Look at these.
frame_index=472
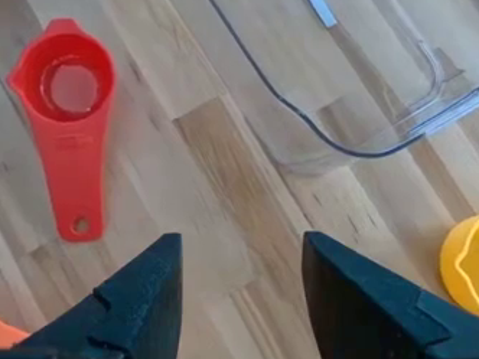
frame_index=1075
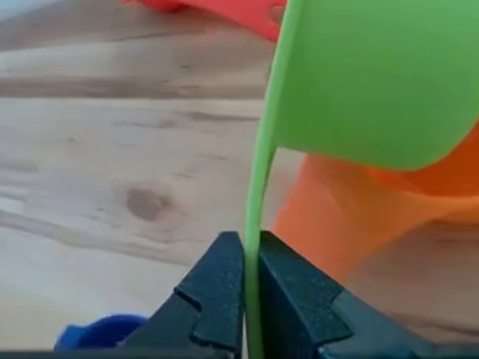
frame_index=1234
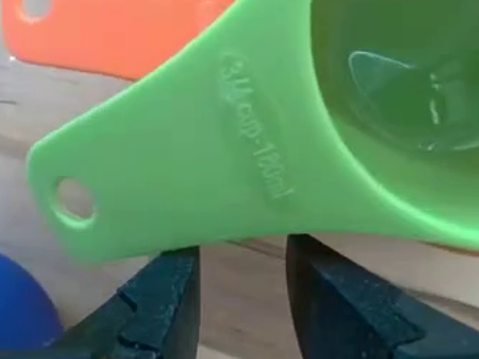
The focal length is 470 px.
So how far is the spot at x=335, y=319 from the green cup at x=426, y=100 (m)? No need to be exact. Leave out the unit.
0.08

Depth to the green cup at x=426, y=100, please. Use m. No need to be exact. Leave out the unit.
0.13

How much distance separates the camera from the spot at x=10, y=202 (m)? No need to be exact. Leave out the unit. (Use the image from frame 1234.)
0.15

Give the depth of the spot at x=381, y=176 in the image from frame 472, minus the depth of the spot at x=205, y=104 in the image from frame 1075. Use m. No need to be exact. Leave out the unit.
0.07

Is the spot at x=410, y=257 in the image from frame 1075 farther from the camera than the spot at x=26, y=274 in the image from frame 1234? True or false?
true

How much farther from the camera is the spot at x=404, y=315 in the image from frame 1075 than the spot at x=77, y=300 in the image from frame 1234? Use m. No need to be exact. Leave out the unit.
0.04

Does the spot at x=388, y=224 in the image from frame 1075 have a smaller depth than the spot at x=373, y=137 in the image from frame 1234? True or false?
false

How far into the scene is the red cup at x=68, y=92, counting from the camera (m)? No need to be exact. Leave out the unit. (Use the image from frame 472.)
0.30

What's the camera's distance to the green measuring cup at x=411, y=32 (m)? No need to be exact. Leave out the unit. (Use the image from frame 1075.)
0.10

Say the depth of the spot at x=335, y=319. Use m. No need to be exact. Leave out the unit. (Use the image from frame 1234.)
0.08

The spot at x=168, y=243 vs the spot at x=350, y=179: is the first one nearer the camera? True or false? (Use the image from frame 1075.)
false

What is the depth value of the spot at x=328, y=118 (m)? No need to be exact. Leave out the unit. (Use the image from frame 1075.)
0.11

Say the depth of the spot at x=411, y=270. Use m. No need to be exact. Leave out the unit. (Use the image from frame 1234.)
0.15

